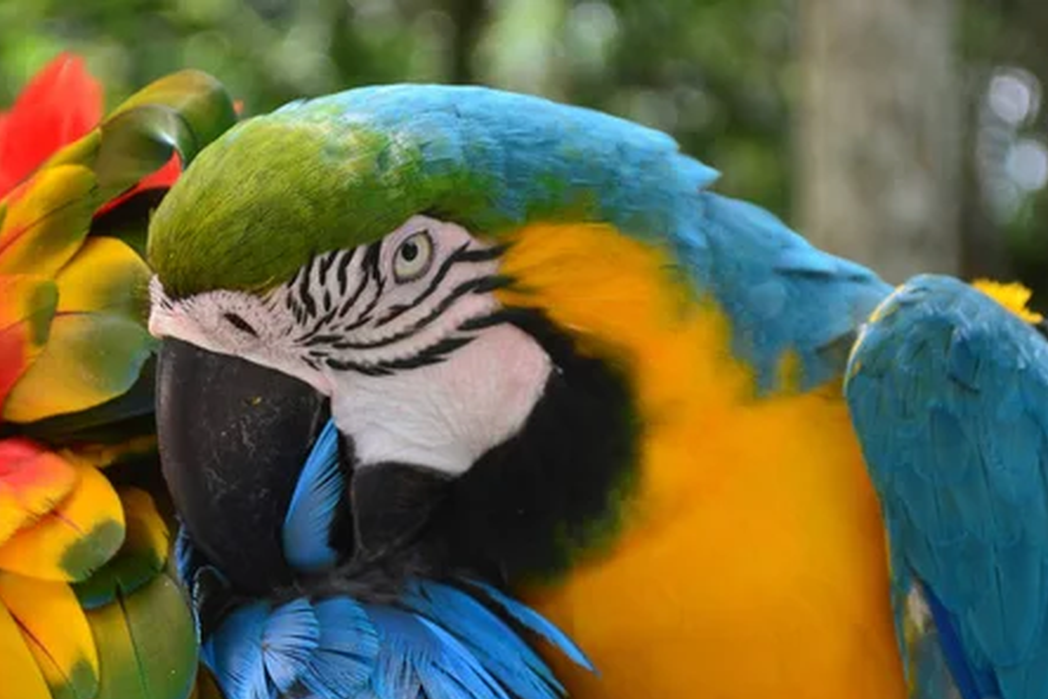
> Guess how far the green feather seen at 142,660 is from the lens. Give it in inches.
19.2
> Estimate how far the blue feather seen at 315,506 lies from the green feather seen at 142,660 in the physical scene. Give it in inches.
2.2
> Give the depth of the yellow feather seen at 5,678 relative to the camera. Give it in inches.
19.0
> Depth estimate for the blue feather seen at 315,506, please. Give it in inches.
20.1
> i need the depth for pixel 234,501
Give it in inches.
19.7
